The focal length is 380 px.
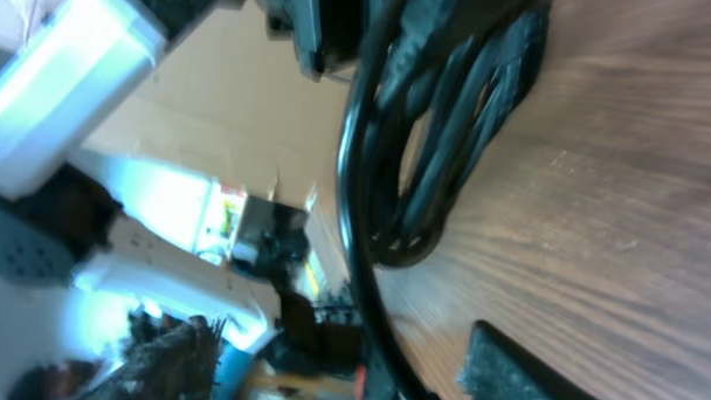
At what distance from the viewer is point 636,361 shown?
0.239m

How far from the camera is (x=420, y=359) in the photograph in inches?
17.08

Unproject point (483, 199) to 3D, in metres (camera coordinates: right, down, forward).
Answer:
(0.136, -0.001, 0.407)

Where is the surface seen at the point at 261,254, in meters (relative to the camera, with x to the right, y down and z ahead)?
(-0.980, 0.564, 3.931)

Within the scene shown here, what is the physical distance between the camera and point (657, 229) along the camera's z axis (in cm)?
24.8

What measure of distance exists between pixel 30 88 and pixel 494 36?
29.0cm

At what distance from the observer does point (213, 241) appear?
12.587 feet

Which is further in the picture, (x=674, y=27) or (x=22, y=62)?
(x=674, y=27)

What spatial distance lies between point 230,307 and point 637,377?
34.8 cm

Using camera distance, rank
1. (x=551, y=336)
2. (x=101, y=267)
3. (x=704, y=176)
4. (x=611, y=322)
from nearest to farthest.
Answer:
(x=704, y=176)
(x=611, y=322)
(x=551, y=336)
(x=101, y=267)

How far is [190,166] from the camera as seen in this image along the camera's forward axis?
916mm

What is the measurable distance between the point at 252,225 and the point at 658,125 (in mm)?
3791

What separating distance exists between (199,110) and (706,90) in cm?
86.9

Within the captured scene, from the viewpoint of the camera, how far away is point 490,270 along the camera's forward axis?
1.220 feet

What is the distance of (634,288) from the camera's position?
0.823 ft

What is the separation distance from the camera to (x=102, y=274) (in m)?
0.329

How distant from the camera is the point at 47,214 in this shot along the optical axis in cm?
29.8

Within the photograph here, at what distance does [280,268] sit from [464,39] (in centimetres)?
394.4

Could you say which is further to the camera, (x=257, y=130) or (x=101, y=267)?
(x=257, y=130)

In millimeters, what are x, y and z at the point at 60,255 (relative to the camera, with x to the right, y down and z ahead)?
(-241, 45, 302)

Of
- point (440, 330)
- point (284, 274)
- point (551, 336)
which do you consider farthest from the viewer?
point (284, 274)

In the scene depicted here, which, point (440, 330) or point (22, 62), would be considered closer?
point (22, 62)

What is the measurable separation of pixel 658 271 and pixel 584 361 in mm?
80
